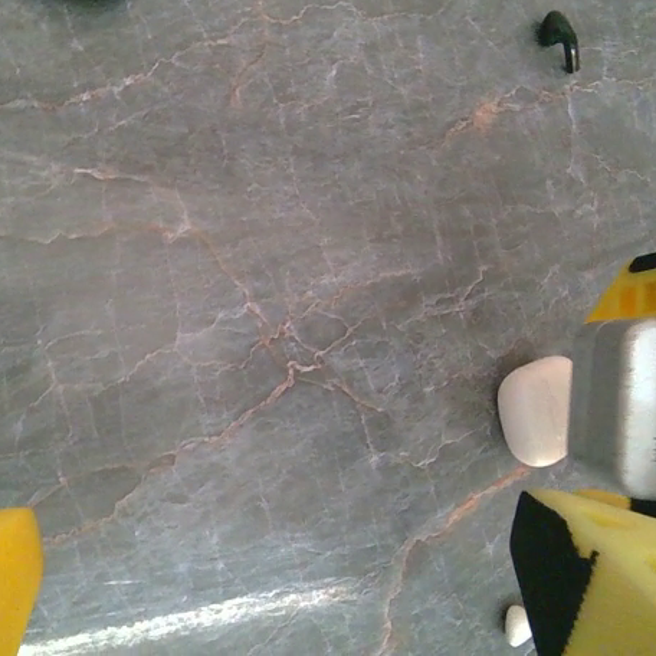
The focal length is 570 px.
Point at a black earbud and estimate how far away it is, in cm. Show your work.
Location: (553, 30)
Edges: (543, 21), (579, 58)
Size in pixels = sqrt((579 - 543)^2 + (58 - 21)^2) = 52 px
True size ≈ 2.6 cm
Depth = focal length * true size / size in pixels = 570 * 2.6 / 52 = 28.5 cm
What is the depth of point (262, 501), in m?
0.210
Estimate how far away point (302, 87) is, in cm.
22.1
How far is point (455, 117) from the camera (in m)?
0.254
